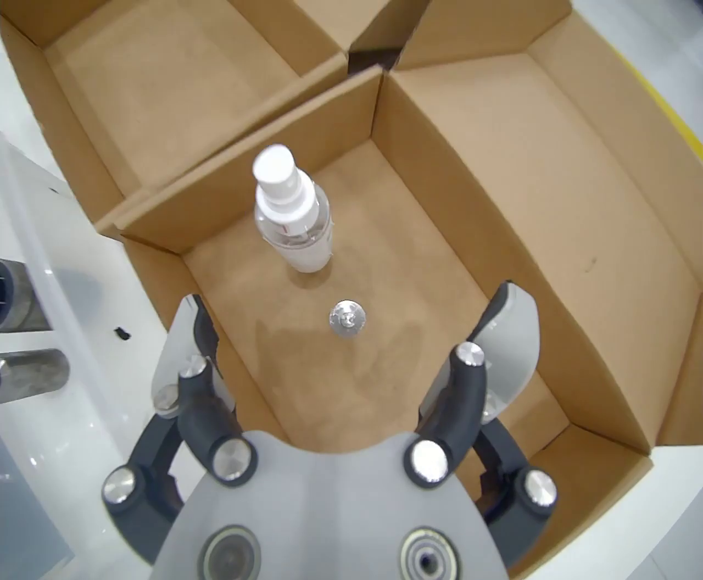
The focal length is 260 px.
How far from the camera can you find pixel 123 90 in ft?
0.82

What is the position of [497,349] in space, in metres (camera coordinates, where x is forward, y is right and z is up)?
(0.084, 0.052, -0.023)

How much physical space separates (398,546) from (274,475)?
0.03 meters

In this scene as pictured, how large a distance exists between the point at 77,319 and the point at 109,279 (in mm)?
118

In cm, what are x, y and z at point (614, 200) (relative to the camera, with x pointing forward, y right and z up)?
(21.2, 24.3, 7.0)

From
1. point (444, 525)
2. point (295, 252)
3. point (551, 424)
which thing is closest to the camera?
point (444, 525)

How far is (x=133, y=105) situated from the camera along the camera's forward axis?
0.25 m

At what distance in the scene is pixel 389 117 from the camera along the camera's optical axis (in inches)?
7.92

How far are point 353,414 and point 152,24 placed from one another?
44.4cm

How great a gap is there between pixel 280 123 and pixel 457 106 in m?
0.13

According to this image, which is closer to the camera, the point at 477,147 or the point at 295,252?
the point at 295,252

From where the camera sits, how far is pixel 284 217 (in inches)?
4.46

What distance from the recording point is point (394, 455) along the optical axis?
5.8 centimetres

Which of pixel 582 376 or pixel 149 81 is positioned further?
pixel 149 81

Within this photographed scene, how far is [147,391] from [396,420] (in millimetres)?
209

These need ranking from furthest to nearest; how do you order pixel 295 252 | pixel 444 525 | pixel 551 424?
1. pixel 551 424
2. pixel 295 252
3. pixel 444 525

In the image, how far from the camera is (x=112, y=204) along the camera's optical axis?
0.666 feet

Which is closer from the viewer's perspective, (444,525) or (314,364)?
(444,525)

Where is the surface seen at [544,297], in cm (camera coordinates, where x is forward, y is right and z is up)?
(16.7, 13.5, -1.2)

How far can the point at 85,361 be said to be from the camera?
0.13 meters

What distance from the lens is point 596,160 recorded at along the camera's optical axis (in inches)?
8.76

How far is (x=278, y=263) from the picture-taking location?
22.6cm

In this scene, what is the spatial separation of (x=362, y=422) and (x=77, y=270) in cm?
28.6
